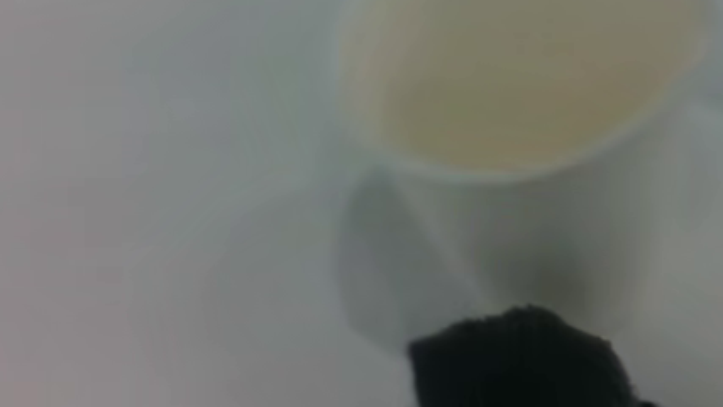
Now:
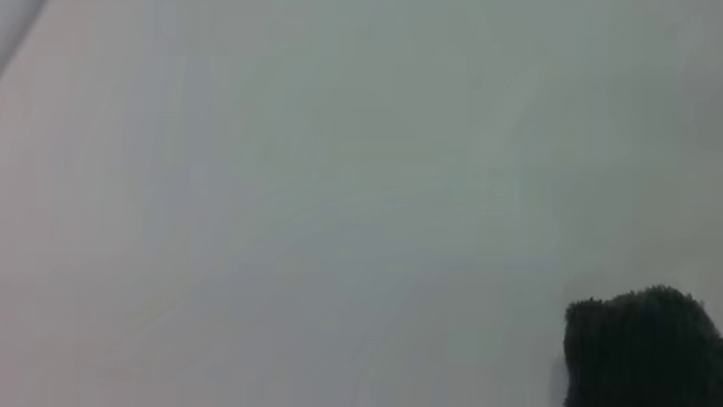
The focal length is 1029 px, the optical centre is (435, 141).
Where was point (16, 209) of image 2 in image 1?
out of view
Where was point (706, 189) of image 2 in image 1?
out of view
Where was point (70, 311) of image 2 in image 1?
out of view
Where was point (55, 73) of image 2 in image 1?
out of view
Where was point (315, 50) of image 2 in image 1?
out of view
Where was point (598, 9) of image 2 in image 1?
[184, 243]
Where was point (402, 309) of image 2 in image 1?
out of view
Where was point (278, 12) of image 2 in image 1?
out of view
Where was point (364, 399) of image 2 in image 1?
out of view
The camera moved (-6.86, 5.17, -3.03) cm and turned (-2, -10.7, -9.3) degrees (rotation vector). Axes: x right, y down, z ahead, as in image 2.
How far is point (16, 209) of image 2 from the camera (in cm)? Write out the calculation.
Same point in image 1: out of view, so can't triangulate
Depth by eye ~ 33.7 cm
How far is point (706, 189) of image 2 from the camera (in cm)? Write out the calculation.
Same point in image 1: out of view, so can't triangulate
Depth by eye ~ 27.1 cm
